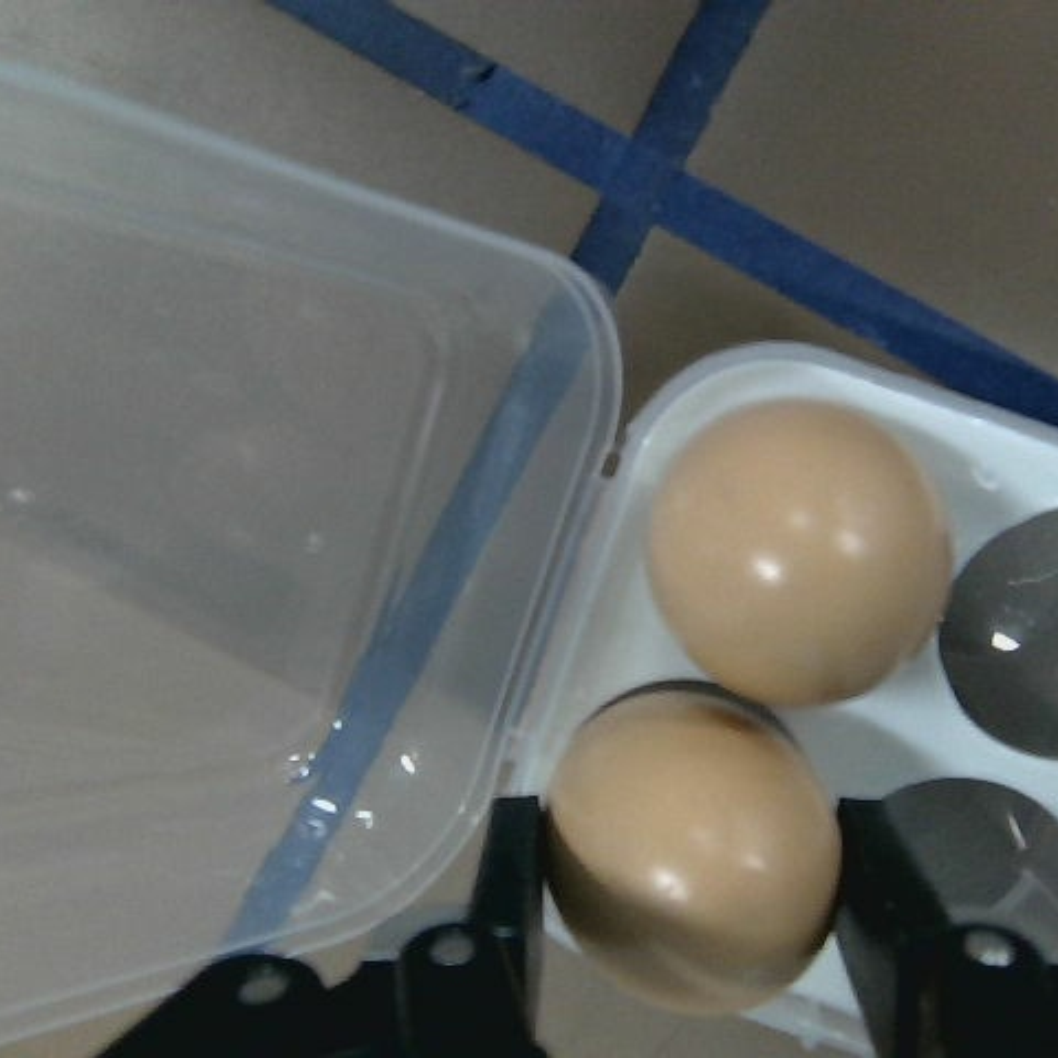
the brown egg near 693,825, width 4.0 centimetres
